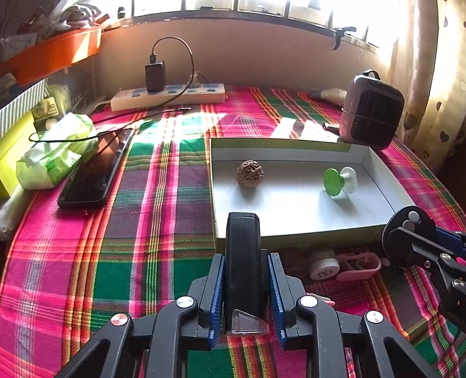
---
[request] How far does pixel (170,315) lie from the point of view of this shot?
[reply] Roughly 0.067m.
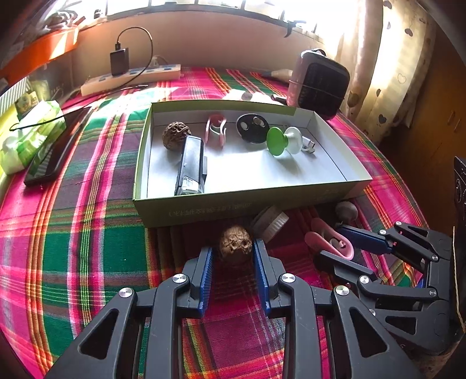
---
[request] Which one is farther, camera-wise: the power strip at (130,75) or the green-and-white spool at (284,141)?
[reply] Probably the power strip.
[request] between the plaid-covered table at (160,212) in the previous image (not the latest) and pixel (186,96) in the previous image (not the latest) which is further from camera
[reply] The farther one is pixel (186,96) in the previous image (not the latest).
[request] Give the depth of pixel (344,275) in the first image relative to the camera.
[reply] Around 0.160m.
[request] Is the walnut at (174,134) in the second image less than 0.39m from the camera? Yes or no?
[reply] Yes.
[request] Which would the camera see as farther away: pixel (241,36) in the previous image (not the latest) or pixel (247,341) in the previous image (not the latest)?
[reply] Pixel (241,36) in the previous image (not the latest).
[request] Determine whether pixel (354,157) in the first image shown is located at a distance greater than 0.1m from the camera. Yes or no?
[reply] Yes.
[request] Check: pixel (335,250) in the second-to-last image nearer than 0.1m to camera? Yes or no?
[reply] No.
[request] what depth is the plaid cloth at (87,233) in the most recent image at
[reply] It's roughly 0.111m from the lens.
